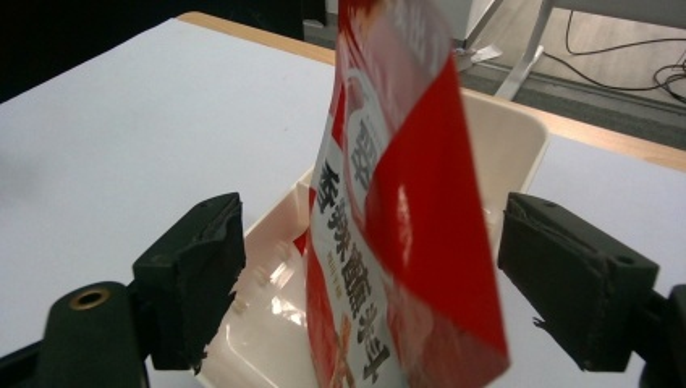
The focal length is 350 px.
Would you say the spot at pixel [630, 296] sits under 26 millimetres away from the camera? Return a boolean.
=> False
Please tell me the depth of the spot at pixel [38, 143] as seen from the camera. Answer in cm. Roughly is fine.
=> About 39 centimetres.
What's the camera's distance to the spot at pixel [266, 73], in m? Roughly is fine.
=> About 0.45 metres.
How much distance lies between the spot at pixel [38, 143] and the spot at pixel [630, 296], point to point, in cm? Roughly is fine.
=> About 52 centimetres.
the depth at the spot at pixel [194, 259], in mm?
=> About 70 millimetres.
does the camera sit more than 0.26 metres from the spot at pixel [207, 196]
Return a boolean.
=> True
